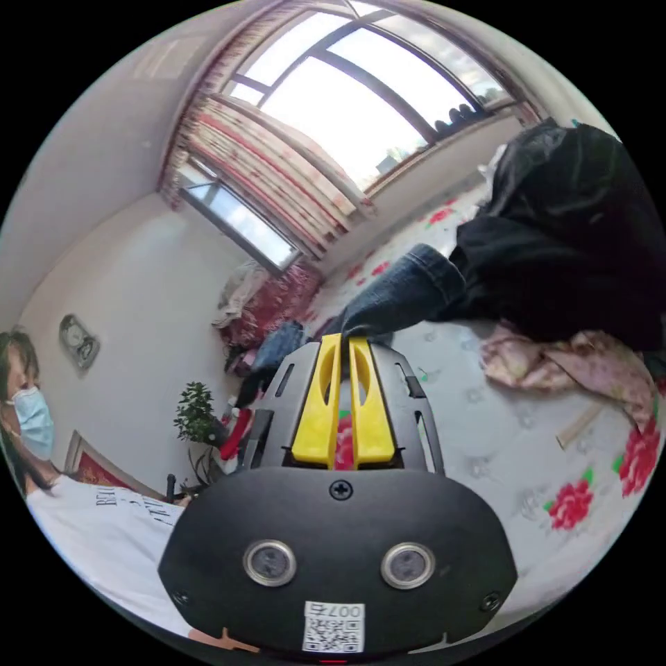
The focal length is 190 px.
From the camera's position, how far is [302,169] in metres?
1.219

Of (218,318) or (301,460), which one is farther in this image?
(218,318)

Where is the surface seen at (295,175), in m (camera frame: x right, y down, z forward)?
(-0.323, -1.373, 1.258)

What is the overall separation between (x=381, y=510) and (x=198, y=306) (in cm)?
199.4

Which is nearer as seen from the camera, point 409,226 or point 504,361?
point 504,361

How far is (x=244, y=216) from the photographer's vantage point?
1667 mm

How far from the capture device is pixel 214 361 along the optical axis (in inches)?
60.77

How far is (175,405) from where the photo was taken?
1.242 m

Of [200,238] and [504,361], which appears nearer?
[504,361]

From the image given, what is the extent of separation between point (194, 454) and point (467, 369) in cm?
187.2

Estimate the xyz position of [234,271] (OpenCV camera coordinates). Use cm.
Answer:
(-95.7, -67.2, 166.2)

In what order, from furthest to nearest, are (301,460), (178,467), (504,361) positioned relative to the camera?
1. (178,467)
2. (504,361)
3. (301,460)

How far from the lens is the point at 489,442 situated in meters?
0.243

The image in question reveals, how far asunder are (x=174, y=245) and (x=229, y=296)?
893 mm

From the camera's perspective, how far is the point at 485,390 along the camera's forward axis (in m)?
0.307

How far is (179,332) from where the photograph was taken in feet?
4.561

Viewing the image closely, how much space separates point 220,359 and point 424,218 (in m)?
1.998

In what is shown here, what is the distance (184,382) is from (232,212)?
1.698 metres

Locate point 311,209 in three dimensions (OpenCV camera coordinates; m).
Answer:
(-0.199, -1.137, 1.459)

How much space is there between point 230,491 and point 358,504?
0.117ft

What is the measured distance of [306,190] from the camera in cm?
133.5

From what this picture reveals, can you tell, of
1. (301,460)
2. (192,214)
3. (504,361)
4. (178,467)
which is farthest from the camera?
(192,214)

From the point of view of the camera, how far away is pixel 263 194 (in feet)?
4.663
